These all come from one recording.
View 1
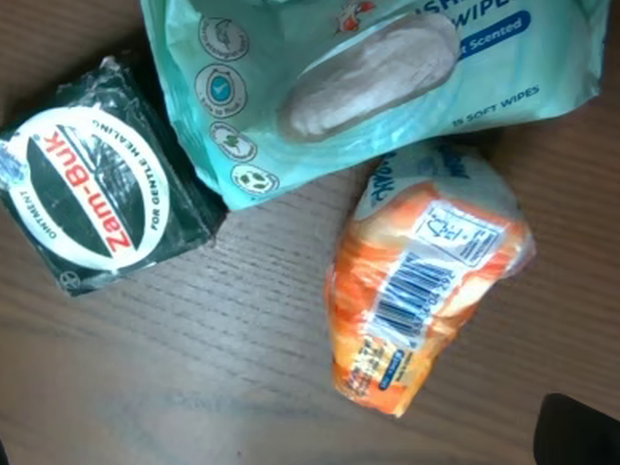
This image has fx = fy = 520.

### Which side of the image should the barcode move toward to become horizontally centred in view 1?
left

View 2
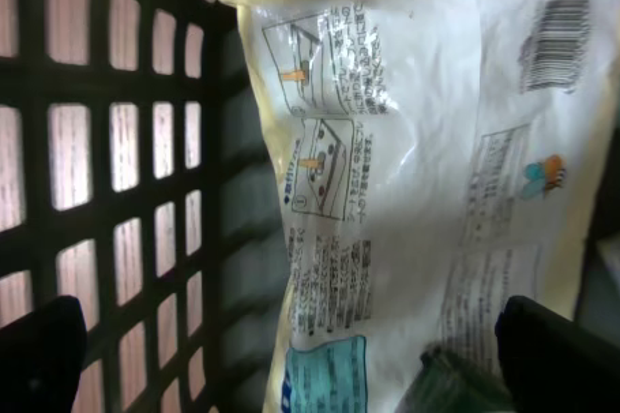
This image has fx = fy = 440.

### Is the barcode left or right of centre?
right

